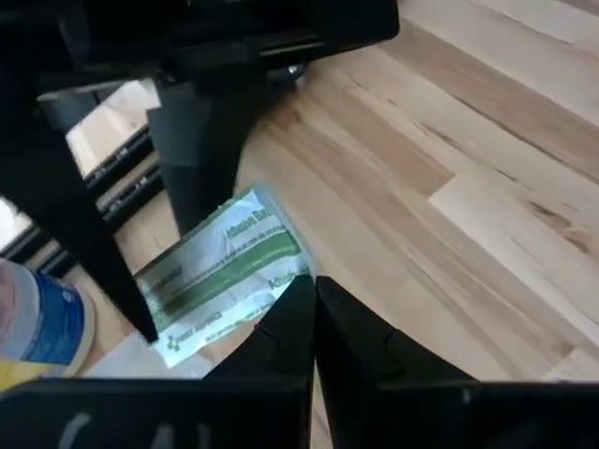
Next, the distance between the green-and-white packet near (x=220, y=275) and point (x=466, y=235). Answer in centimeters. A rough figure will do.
25 cm or so.
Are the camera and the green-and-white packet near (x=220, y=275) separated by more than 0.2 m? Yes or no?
no
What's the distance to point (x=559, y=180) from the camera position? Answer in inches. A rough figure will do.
12 in, roughly.
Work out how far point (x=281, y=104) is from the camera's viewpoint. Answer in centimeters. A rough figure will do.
Looks like 42 cm.
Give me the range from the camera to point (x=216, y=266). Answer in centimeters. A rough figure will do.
It's about 12 cm away.
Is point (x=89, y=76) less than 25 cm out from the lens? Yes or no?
yes
